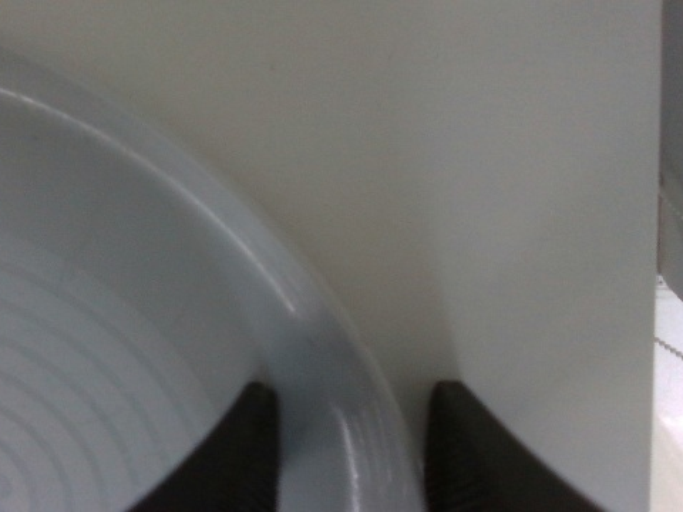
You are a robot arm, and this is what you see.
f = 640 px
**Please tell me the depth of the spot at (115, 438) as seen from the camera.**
Roughly 123 millimeters

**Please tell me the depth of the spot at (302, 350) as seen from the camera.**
Roughly 113 millimeters

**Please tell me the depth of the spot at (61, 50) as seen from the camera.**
Roughly 107 millimeters

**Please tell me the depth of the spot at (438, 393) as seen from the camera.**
Roughly 116 millimeters

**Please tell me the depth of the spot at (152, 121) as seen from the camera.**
Roughly 104 millimeters

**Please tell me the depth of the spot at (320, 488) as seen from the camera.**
Roughly 125 millimeters

